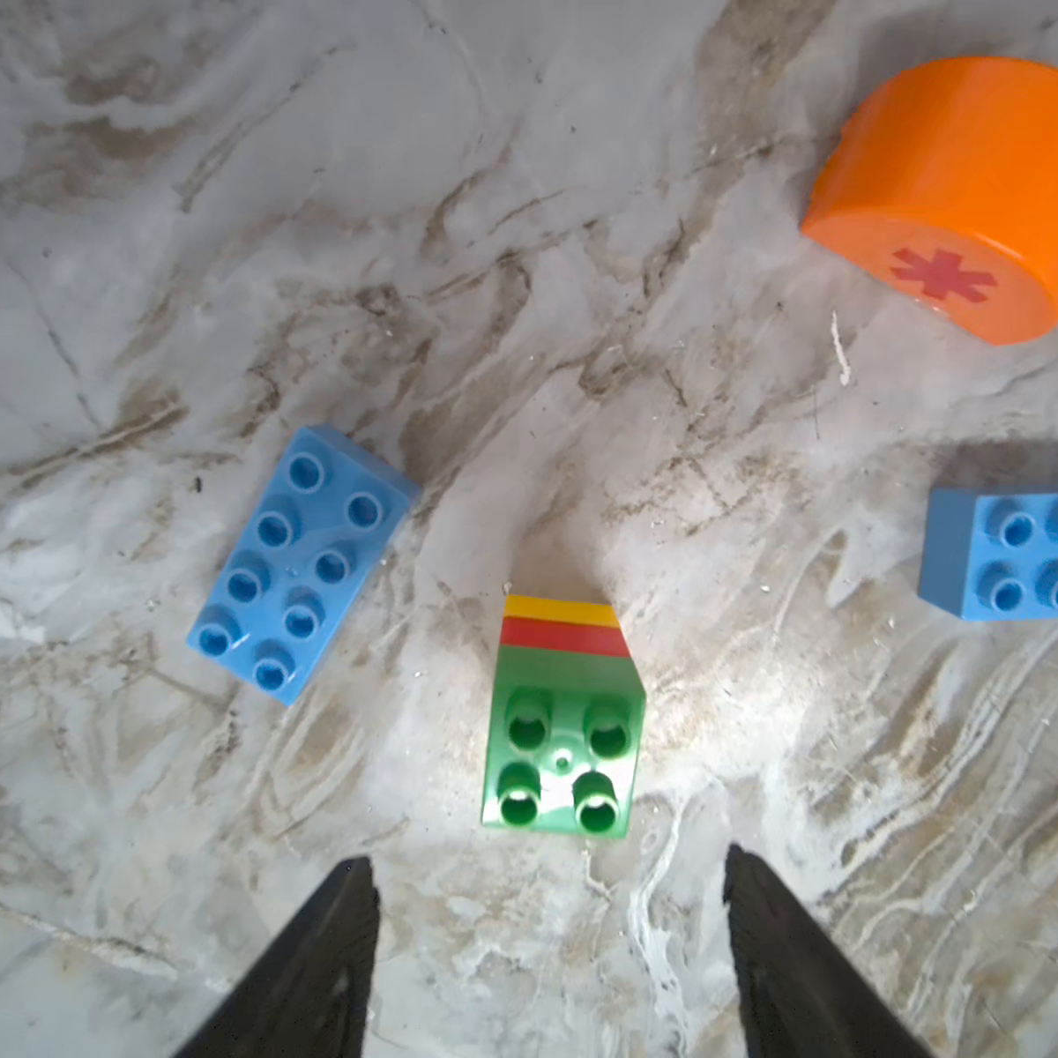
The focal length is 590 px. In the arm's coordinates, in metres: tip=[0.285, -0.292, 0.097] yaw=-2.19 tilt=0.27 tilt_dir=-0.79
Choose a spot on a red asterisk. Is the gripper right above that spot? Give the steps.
Red asterisk: at (944, 276)
Where the gripper would land: (546, 780)
Offset right in the picture: about 0.097 m
Offset up in the picture: about 0.100 m
Picture right, in the arm's axes = (cos(yaw), sin(yaw)) = (cos(-2.19), sin(-2.19)) = (-0.580, -0.814)
Picture up, in the arm's axes = (-sin(yaw), cos(yaw)) = (0.814, -0.580)
Move = offset right * picture right + offset up * picture up = 0.097 * (-0.580, -0.814) + 0.100 * (0.814, -0.580) = (0.025, -0.137) m
New position = tip + move = (0.285, -0.292) + (0.025, -0.137) = (0.310, -0.429) m
Length of the move = sqrt(0.025^2 + (-0.137)^2) = 0.139 m
Lined up (within 0.02 m)? 0.139 >= 0.02, so no
